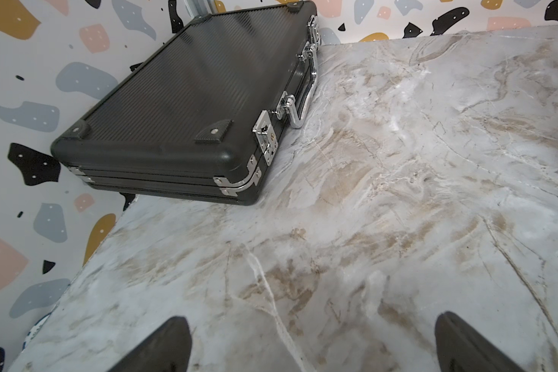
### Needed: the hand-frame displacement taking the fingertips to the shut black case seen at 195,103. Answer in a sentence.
That's 0.110 m left, 0.041 m up and 0.187 m forward.

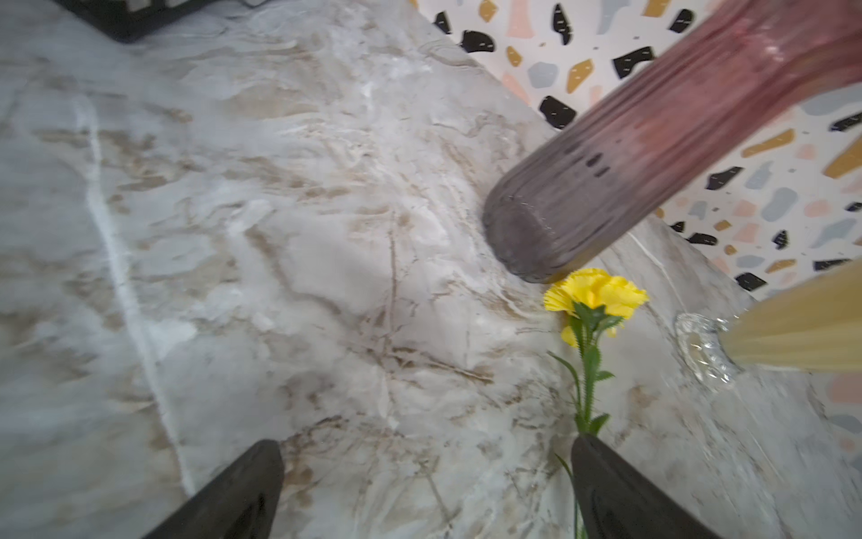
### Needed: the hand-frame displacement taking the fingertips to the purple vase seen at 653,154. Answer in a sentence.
That's 0.139 m right, 0.069 m up and 0.134 m forward.

